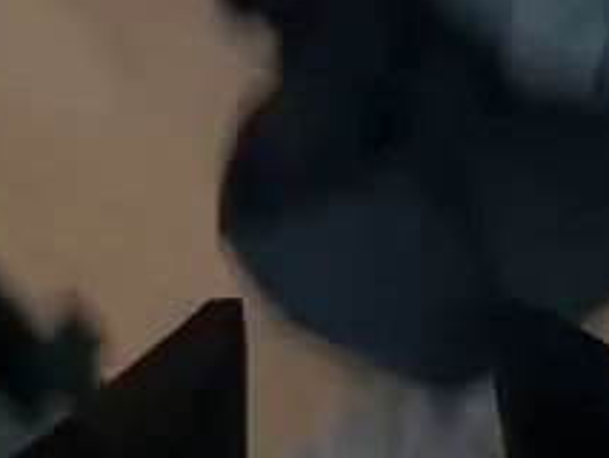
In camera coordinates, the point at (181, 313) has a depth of 0.338 metres.
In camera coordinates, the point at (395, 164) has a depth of 0.183 metres.
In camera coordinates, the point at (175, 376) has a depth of 0.083 metres.
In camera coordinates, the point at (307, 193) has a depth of 0.189 metres.
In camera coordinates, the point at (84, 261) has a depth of 0.344 metres.
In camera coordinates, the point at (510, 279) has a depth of 0.177 metres.
